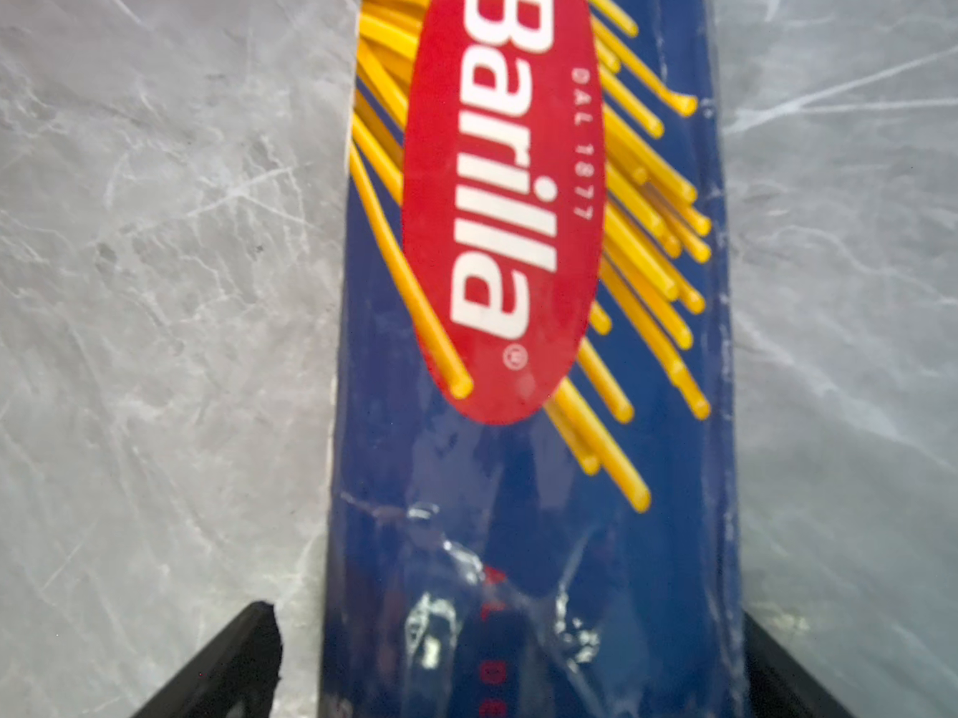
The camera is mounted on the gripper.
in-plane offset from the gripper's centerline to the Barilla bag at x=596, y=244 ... Right 1.6 centimetres and up 6.7 centimetres.
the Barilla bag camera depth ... 8.3 centimetres.
